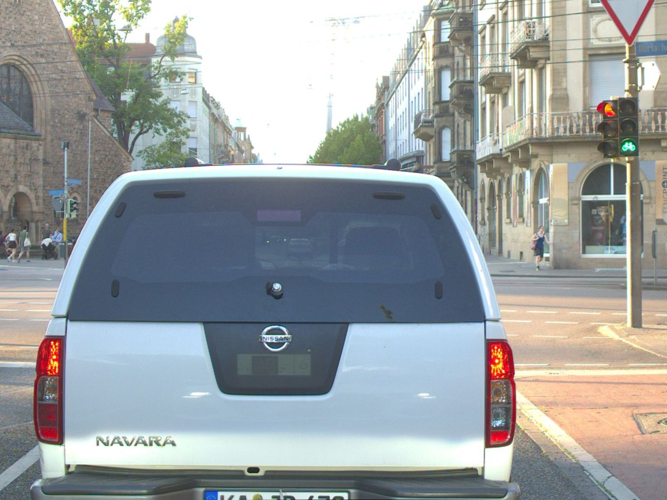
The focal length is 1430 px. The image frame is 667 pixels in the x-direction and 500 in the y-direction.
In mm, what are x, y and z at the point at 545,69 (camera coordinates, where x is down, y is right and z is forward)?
(-7056, 8357, 56055)

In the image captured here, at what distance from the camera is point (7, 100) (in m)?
79.7

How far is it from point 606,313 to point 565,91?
29748 millimetres

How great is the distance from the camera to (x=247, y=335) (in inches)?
199

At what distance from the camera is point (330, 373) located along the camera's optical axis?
5006 mm

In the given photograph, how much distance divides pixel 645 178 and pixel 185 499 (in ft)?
192

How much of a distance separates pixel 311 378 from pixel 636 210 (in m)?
58.1

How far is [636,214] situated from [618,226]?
10.8 metres

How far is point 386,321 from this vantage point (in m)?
5.05

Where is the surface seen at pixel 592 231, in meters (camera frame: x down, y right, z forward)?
(-0.64, 9.25, 50.91)

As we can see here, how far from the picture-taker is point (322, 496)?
5.06m

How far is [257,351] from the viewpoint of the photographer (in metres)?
5.05

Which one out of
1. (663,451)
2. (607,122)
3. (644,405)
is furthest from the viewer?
(607,122)

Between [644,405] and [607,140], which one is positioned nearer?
[644,405]

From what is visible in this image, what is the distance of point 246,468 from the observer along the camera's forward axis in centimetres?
502

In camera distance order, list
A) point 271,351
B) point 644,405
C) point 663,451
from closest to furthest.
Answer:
1. point 271,351
2. point 663,451
3. point 644,405

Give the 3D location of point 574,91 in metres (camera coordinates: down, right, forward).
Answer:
(-5.64, 8.63, 51.00)

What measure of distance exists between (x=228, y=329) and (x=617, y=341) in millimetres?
13798

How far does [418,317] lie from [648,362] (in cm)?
1050

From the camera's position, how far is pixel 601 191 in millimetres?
61611

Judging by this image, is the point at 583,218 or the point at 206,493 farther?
the point at 583,218

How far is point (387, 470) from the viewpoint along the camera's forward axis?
5071mm
